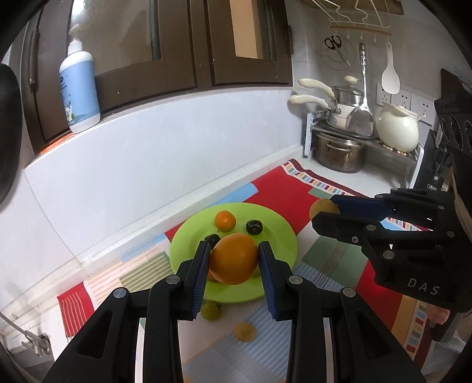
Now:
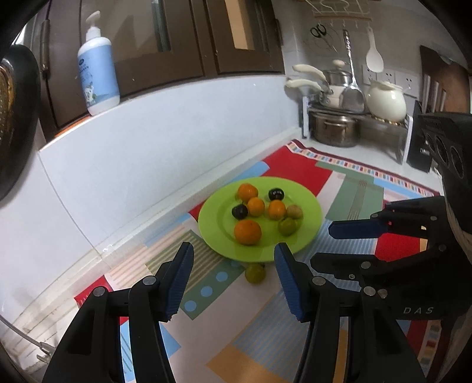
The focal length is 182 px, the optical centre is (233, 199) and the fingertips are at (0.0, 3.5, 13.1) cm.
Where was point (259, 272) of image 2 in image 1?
[214, 310]
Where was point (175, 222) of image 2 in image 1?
[150, 241]
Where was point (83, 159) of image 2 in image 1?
[65, 178]
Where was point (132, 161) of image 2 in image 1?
[112, 181]
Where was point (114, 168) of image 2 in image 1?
[94, 187]
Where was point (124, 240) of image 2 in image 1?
[103, 253]
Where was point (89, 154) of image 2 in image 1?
[70, 173]
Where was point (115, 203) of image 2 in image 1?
[94, 219]
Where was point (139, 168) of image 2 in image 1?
[118, 187]
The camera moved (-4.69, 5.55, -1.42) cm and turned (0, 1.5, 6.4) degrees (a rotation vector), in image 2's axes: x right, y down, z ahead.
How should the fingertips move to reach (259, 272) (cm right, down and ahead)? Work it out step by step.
In image 1: (214, 310)
Lens distortion: too large to triangulate
Depth by eye ≈ 21.8 cm
Right of the camera ≈ 3.3 cm
Down from the camera ≈ 9.3 cm
Offset = (right, down, depth) - fingertips = (3.3, 9.3, 21.8) - (0.0, 3.5, 13.1) = (3.3, 5.8, 8.7) cm
Is that point where the fingertips would close? no
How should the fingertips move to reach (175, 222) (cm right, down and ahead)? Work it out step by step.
In image 1: (150, 241)
Lens distortion: too large to triangulate
Depth by eye ≈ 32.7 cm
Right of the camera ≈ -11.0 cm
Down from the camera ≈ 4.2 cm
Offset = (right, down, depth) - fingertips = (-11.0, 4.2, 32.7) - (0.0, 3.5, 13.1) = (-11.0, 0.7, 19.6) cm
Is that point where the fingertips would close? no
